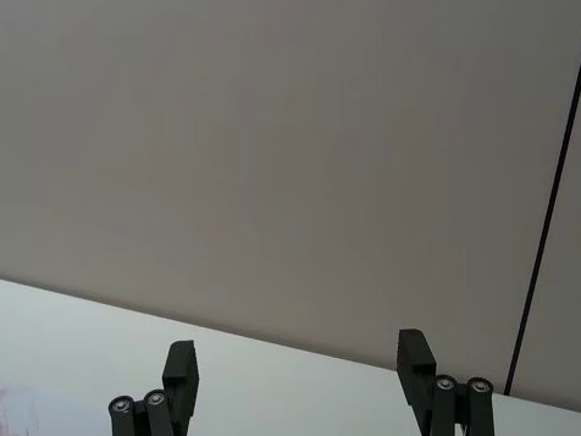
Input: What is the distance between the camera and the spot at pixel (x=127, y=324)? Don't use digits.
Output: forty-nine centimetres
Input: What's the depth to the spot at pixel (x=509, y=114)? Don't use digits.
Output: thirty-nine centimetres
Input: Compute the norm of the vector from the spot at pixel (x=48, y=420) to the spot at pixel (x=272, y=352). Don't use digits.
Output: twenty centimetres
